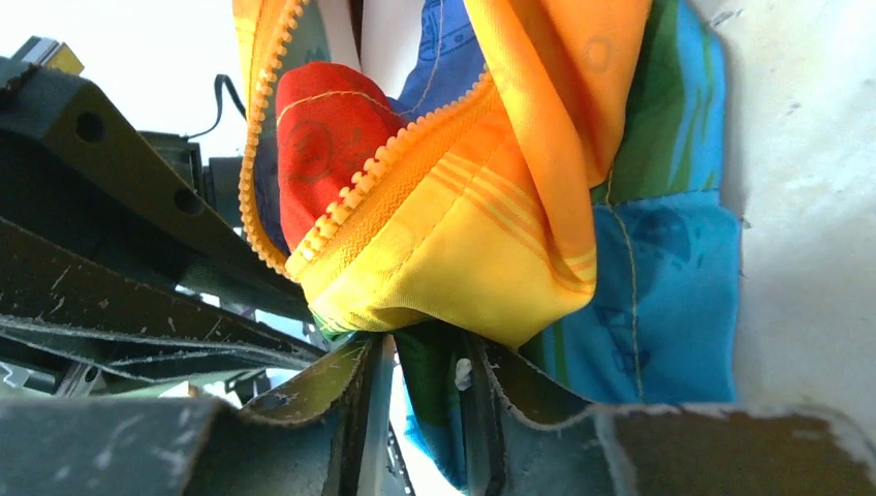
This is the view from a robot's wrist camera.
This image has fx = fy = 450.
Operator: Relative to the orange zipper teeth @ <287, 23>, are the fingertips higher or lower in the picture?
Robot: lower
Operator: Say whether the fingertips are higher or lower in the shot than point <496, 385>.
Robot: higher
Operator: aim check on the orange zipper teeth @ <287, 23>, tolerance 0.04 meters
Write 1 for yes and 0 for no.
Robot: 0
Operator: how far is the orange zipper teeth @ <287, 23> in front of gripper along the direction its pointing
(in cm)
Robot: about 3.3 centimeters
